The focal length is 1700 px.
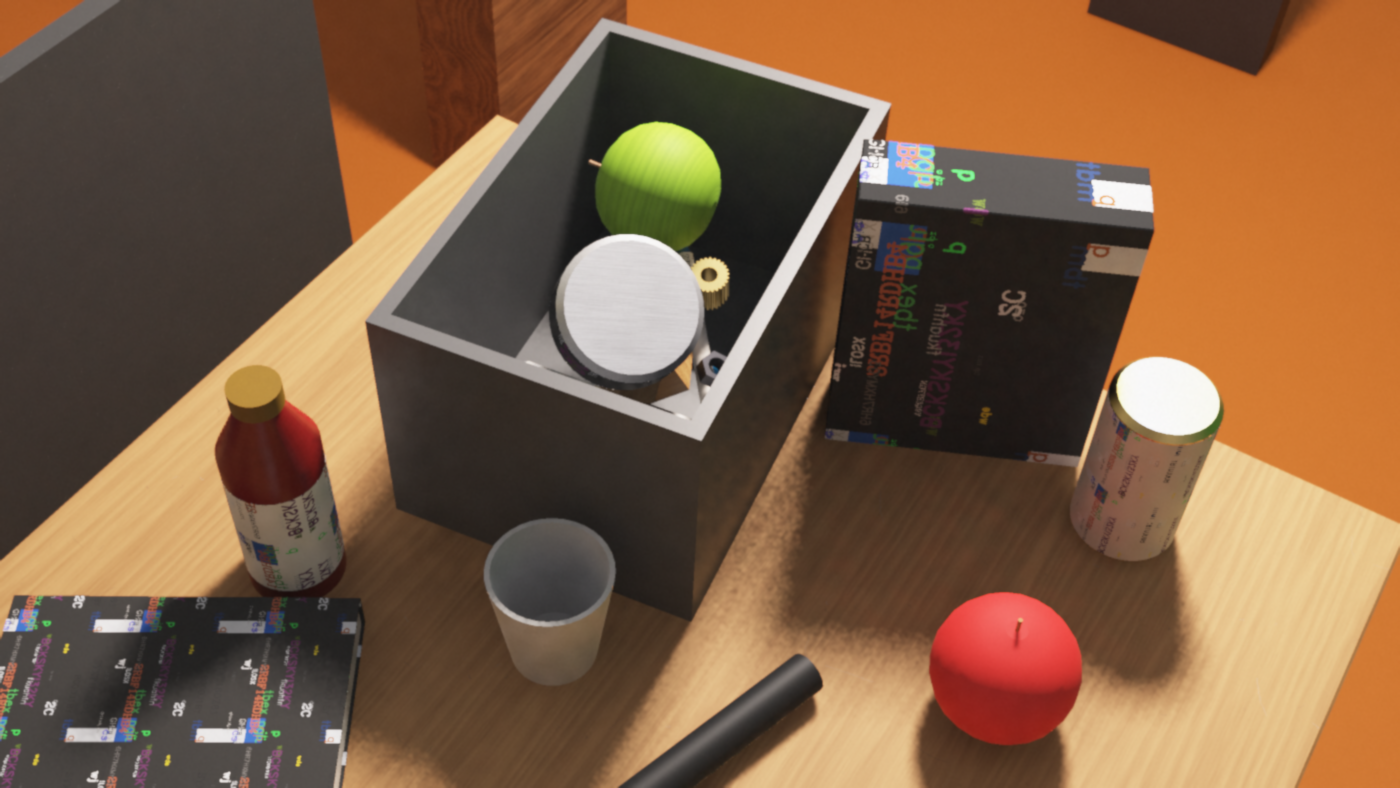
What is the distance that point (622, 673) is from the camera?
38.73 inches

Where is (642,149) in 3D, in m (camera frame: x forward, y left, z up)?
(1.017, 0.034, 0.146)

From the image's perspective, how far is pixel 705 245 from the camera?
3.960 ft

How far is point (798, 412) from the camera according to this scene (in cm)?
111.1

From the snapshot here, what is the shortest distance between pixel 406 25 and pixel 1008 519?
6.450 feet

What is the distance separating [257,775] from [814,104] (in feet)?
1.714

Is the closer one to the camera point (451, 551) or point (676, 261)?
point (676, 261)

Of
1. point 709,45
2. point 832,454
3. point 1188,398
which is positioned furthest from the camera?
point 709,45

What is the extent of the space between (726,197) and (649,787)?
1.417 ft

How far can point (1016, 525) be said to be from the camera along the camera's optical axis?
1.063 meters

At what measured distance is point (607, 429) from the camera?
0.906 m

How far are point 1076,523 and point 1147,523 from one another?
5.2 cm

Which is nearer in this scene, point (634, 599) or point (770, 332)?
point (770, 332)

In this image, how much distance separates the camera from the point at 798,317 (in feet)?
3.314

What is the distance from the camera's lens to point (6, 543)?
1.317 m

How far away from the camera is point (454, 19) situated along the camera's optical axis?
230.7 cm

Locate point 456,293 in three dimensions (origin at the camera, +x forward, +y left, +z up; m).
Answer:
(1.007, 0.144, 0.060)
